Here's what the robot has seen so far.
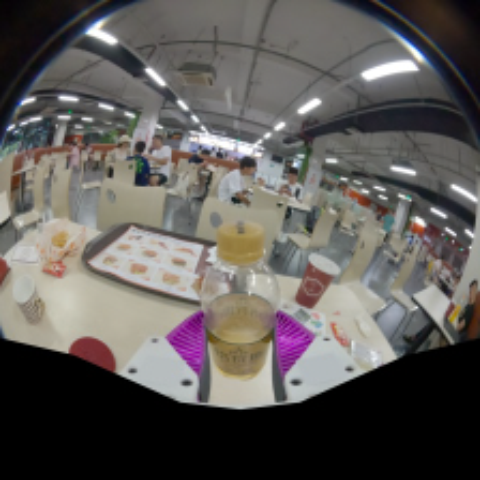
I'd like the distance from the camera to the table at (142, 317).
about 28.3 centimeters
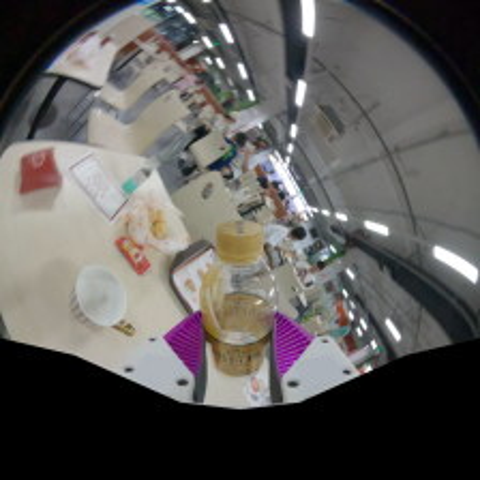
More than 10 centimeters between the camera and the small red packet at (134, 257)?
yes
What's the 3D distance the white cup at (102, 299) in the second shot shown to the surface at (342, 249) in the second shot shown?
about 761.1 centimeters
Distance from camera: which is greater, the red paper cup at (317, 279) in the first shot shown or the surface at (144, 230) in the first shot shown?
the surface at (144, 230) in the first shot shown
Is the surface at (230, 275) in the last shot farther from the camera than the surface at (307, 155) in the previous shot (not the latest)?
no
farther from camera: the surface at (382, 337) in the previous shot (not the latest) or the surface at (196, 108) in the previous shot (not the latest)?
the surface at (196, 108) in the previous shot (not the latest)
